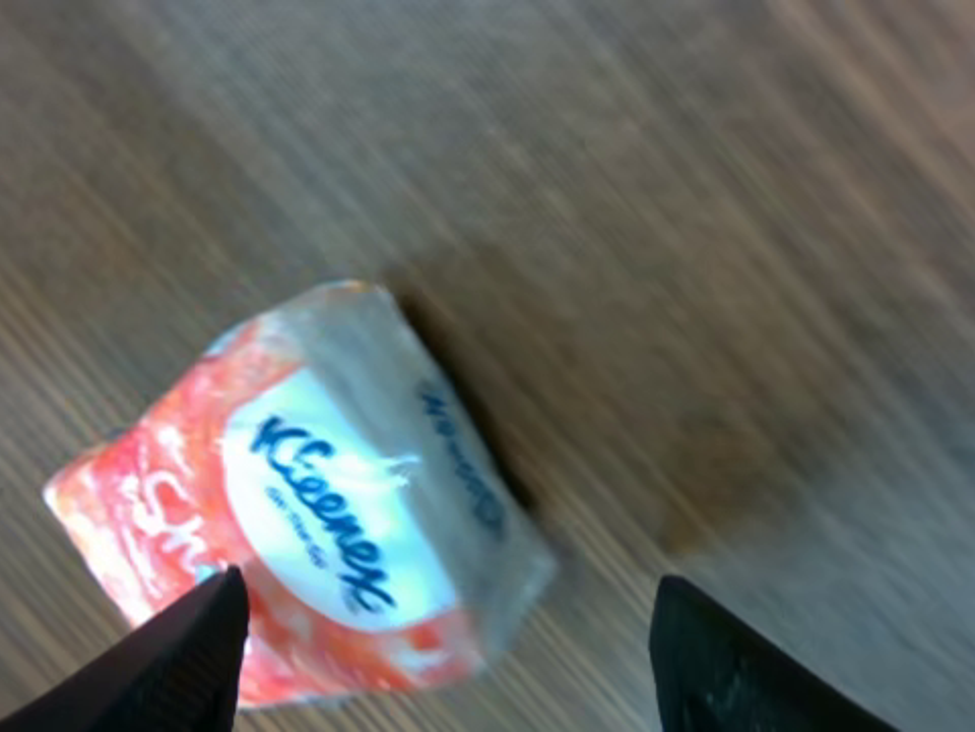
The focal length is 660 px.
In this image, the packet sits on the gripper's left.
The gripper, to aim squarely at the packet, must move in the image up.
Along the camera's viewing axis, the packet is eight centimetres out.
